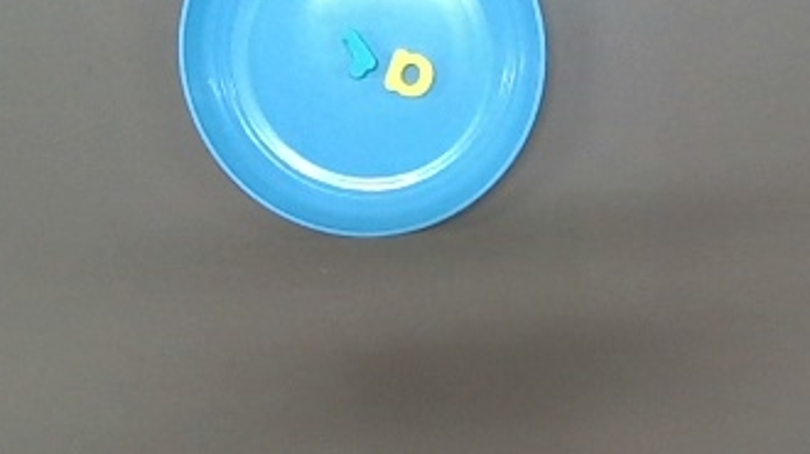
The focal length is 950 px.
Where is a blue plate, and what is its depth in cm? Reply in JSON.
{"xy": [364, 40], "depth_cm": 53.0}
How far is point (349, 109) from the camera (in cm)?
53.5
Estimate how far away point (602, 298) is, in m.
0.56
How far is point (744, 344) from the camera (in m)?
0.57
